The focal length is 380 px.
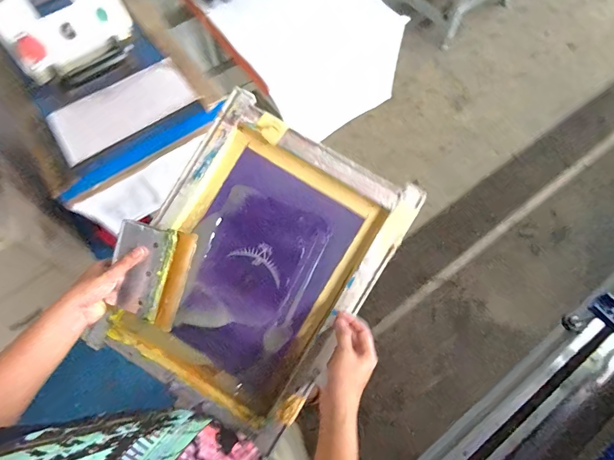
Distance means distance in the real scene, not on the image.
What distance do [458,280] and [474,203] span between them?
397mm

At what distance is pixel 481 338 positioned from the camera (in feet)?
4.60

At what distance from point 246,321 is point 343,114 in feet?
2.56

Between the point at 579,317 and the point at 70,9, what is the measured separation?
1.04 m

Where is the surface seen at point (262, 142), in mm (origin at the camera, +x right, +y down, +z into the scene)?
(-79, -154, 663)

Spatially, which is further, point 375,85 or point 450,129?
point 450,129

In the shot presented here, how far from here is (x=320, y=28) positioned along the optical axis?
1.13m

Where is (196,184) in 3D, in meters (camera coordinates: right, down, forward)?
(-0.191, -0.077, 0.641)

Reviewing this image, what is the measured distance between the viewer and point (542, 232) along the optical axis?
1.66 metres

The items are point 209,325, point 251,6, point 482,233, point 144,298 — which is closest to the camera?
point 144,298

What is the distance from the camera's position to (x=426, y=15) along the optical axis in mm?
2142

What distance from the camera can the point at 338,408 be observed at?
0.48 metres

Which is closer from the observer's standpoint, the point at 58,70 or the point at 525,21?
the point at 58,70

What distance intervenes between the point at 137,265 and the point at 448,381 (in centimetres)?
119.9

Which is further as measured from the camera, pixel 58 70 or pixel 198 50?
pixel 198 50

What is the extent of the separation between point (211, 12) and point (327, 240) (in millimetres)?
789

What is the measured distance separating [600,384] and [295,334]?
1.735ft

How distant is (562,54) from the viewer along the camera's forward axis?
2.07 m

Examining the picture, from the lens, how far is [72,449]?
0.988 ft

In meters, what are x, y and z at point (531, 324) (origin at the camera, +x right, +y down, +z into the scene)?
(0.809, 0.343, 1.380)

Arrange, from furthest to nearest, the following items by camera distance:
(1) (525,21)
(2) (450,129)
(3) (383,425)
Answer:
(1) (525,21)
(2) (450,129)
(3) (383,425)

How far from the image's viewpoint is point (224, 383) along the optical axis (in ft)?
2.05

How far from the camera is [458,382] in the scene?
1338 millimetres
